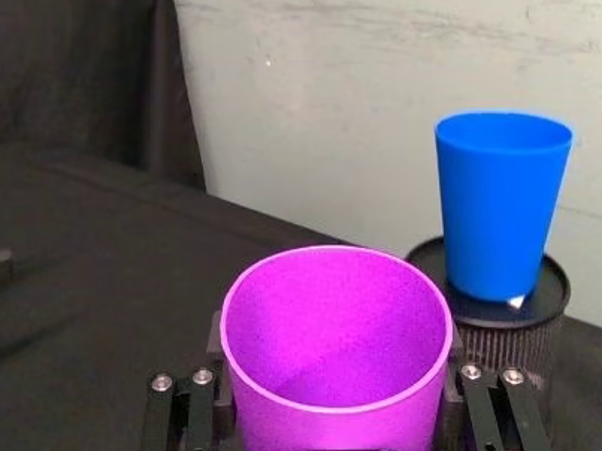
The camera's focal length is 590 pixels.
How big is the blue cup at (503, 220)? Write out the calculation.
Real size ≈ 9.6 cm
Edge pixels: (503, 112), (503, 300)
Size in the image = 300 - 112 = 188 px
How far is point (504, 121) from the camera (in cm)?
30.9
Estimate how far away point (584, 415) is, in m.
0.334
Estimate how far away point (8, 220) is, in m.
0.604
